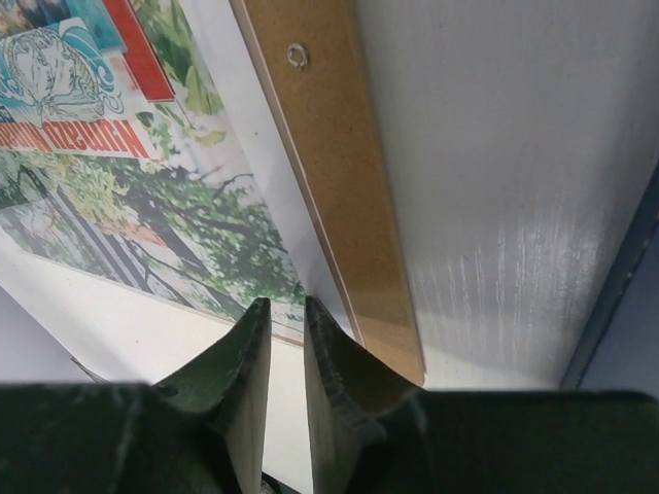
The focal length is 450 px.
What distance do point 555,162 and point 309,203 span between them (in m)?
0.05

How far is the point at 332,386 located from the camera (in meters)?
0.07

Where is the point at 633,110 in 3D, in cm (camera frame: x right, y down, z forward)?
(4.2, -1.9, 6.5)

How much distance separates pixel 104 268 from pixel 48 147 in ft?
0.27

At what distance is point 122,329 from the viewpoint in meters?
0.31

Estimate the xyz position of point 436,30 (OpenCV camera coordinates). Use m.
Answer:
(0.016, -0.032, 0.068)

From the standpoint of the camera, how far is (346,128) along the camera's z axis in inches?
3.36

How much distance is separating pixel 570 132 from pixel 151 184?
11.6cm

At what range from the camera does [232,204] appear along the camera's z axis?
0.12 meters

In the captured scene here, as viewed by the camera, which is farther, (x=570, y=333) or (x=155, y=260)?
(x=155, y=260)

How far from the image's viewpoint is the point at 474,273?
99 millimetres

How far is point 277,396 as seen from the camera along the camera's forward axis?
24.7 cm

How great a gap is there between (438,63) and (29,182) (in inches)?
7.96

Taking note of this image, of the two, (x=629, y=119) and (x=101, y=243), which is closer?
(x=629, y=119)

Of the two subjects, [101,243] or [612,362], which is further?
[101,243]

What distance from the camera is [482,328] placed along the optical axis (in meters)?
0.11

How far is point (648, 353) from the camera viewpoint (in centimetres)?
9.0
